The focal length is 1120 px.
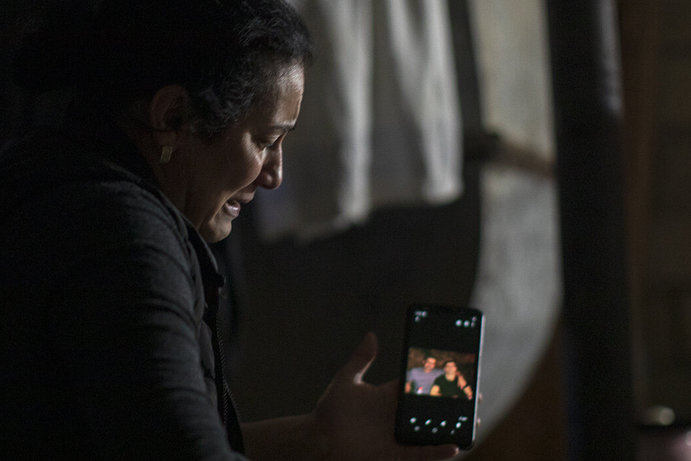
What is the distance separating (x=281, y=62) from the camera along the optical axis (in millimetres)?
996

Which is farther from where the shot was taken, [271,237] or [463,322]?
[271,237]

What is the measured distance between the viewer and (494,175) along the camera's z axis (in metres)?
2.37

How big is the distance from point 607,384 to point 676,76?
182cm

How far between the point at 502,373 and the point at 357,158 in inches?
30.7

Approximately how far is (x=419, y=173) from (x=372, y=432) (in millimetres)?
1133

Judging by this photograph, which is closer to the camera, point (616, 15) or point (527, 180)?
point (527, 180)

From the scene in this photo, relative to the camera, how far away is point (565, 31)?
5.92 feet

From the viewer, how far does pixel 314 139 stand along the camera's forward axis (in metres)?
2.08

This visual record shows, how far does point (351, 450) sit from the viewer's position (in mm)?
1042

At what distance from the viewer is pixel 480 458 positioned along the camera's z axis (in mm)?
2846

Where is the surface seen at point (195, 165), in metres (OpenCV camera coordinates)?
(-0.13, -0.06, 1.00)

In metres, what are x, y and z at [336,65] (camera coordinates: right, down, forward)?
(-0.02, -0.31, 2.09)

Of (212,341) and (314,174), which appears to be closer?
(212,341)

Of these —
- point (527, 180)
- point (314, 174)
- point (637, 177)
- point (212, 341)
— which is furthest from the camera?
point (637, 177)

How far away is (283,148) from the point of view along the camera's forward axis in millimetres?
2135

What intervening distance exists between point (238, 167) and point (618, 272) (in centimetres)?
95

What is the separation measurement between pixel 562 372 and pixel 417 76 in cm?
97

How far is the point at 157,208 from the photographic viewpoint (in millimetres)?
823

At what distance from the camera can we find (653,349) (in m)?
3.41

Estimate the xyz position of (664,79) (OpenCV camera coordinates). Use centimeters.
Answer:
(92, -44, 339)

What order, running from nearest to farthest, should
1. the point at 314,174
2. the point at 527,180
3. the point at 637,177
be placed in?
the point at 314,174, the point at 527,180, the point at 637,177

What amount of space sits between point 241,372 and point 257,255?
0.25 meters
